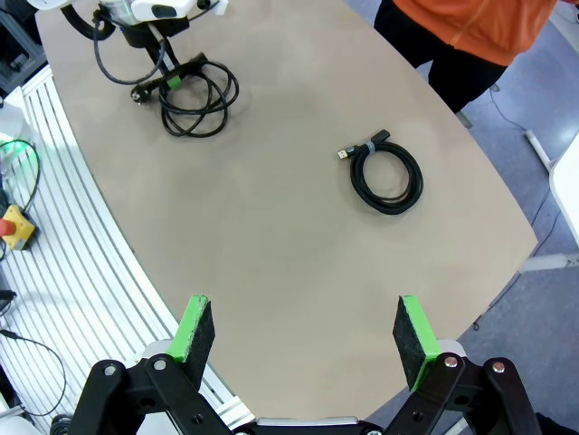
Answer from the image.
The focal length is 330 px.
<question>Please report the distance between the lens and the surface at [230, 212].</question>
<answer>19.5 in.</answer>
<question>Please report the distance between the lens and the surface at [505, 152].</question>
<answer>60.2 in.</answer>
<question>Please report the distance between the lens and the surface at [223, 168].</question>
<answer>19.9 in.</answer>
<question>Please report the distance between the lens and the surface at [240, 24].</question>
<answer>22.0 in.</answer>
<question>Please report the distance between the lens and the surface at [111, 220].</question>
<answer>24.6 in.</answer>
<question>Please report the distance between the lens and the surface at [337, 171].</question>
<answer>20.3 in.</answer>
